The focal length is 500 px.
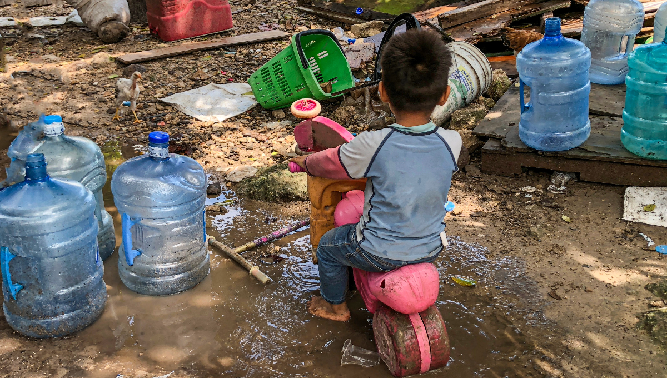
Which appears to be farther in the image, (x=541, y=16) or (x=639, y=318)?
(x=541, y=16)

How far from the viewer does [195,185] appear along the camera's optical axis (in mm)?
3109

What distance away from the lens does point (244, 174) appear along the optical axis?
4512 millimetres

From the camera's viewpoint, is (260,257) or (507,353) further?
(260,257)

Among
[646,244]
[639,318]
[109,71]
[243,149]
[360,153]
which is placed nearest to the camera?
[360,153]

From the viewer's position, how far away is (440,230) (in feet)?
7.71

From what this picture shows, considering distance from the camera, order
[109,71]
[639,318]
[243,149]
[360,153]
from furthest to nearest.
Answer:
[109,71]
[243,149]
[639,318]
[360,153]

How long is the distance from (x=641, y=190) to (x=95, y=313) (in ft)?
12.8

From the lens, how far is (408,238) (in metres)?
2.28

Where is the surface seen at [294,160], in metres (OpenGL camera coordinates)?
(-0.20, 0.15, -2.63)

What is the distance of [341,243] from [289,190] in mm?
1734

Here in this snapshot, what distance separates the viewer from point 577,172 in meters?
4.13

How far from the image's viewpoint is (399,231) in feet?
7.42

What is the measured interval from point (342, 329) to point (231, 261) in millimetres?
998

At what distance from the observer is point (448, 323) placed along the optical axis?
2.83 metres

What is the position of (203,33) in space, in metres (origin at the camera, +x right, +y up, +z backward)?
(-2.12, 2.55, -8.18)

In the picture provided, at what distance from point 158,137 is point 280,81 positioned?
294 cm

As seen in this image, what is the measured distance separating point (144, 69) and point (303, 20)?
360 cm

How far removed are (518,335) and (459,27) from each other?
5222 millimetres

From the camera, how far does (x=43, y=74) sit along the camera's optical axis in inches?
259

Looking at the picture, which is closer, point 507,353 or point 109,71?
point 507,353

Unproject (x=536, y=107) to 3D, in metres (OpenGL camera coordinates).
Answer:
(1.75, 0.70, -4.32)

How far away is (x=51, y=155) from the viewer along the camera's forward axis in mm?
3051
